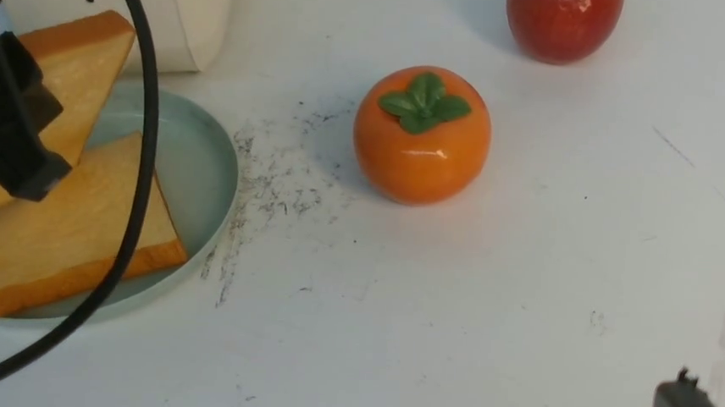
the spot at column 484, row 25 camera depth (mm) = 609
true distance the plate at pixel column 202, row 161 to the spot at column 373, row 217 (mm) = 122
